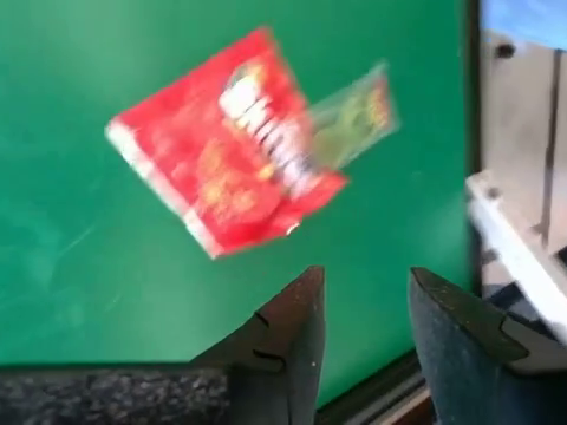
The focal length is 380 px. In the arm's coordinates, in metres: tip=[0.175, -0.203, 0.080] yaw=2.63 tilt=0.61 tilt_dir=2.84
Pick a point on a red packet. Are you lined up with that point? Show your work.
Red packet: at (210, 139)
Spot straight below the gripper: (259, 226)
Gap right in the picture ~ -0.018 m
Gap up in the picture ~ 0.038 m
Picture right, in the arm's axes = (cos(yaw), sin(yaw)) = (cos(2.63), sin(2.63)) = (-0.872, 0.490)
Picture up, in the arm's axes = (-sin(yaw), cos(yaw)) = (-0.490, -0.872)
Move = gap right * picture right + gap up * picture up = -0.018 * (-0.872, 0.490) + 0.038 * (-0.490, -0.872) = (-0.003, -0.042) m
Goal = tip + move = (0.175, -0.203) + (-0.003, -0.042) = (0.172, -0.245) m
Distance to move = sqrt((-0.003)**2 + (-0.042)**2) = 0.042 m
Lined up (within 0.02 m)? 0.042 >= 0.02, so no
